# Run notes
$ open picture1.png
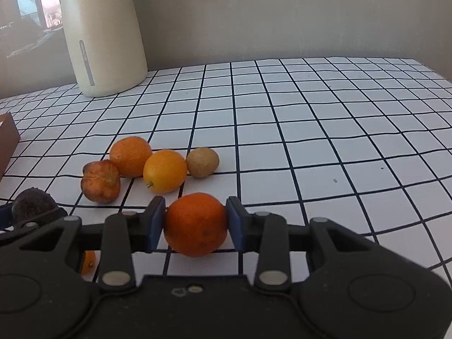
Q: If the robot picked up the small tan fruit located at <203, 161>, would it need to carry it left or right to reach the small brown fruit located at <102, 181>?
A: Left
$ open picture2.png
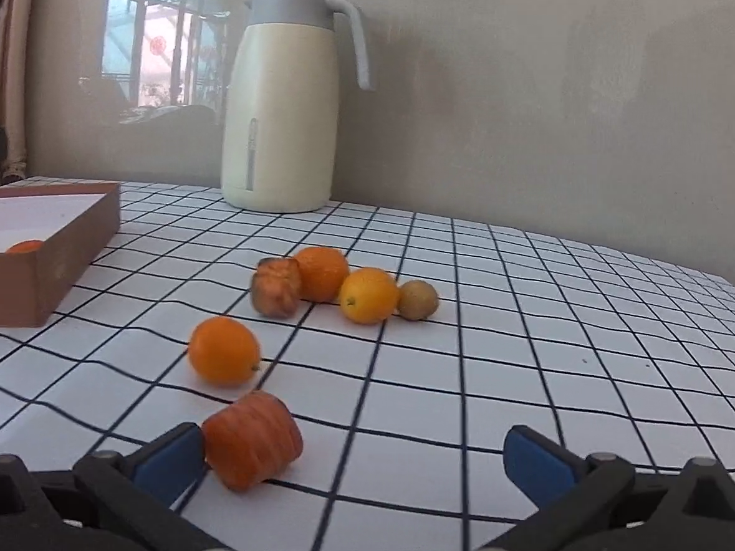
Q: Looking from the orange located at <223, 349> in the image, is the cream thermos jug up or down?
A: Up
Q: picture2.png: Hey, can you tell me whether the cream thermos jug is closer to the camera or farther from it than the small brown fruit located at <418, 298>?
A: Farther
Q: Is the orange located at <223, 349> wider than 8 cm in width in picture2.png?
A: No
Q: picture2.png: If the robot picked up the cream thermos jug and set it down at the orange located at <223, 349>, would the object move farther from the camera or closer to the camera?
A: Closer
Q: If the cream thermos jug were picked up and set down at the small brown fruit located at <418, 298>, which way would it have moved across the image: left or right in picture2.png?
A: Right
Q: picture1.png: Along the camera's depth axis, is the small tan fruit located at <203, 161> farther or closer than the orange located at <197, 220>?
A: Farther
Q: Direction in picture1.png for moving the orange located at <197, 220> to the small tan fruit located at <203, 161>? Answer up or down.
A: Up
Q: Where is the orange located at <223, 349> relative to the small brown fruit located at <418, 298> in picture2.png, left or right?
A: Left
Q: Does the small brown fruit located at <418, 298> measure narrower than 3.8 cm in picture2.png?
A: Yes
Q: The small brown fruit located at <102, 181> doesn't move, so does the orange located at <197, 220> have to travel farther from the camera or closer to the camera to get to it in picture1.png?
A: Farther
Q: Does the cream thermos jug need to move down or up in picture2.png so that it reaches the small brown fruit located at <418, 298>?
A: Down
